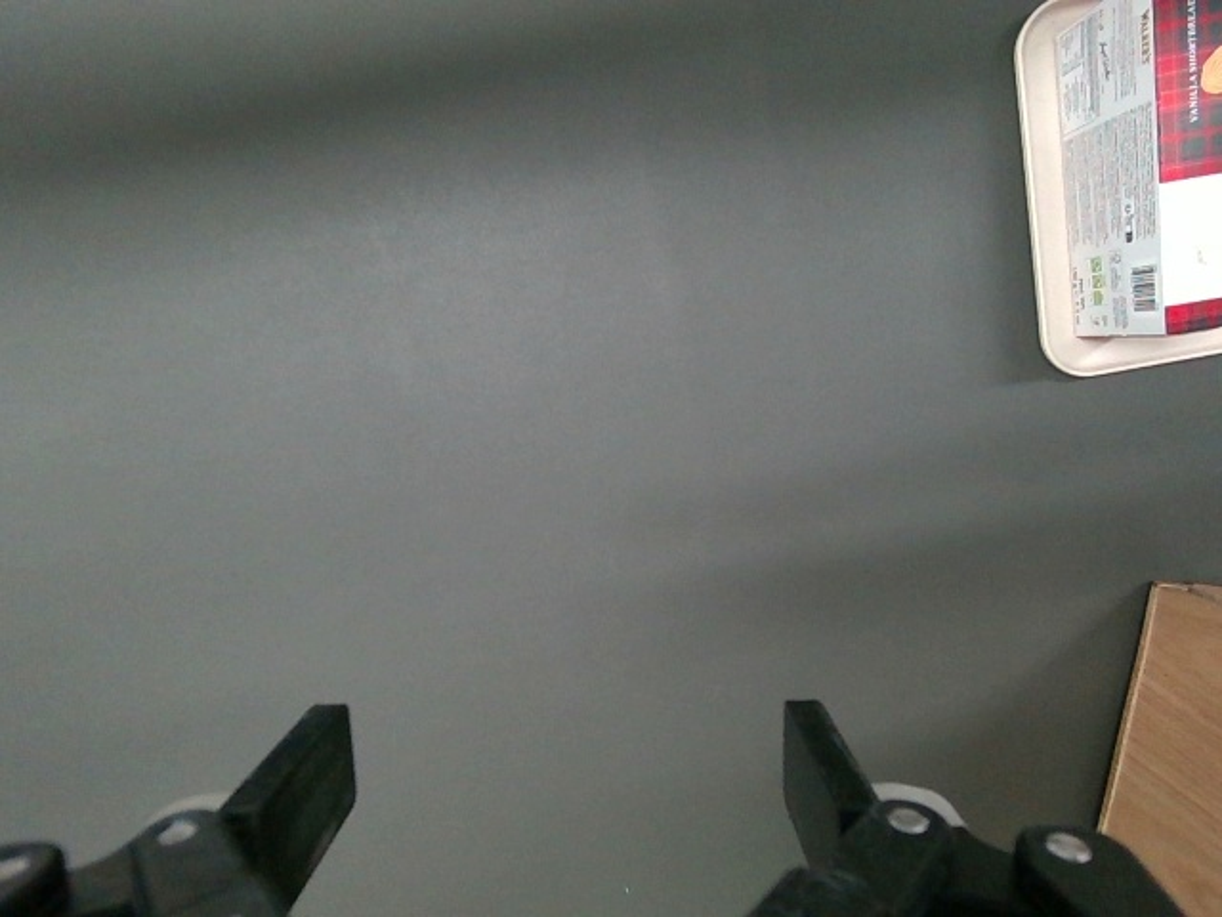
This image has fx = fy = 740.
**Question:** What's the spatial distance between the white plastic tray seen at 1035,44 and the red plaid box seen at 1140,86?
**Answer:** 9.7 cm.

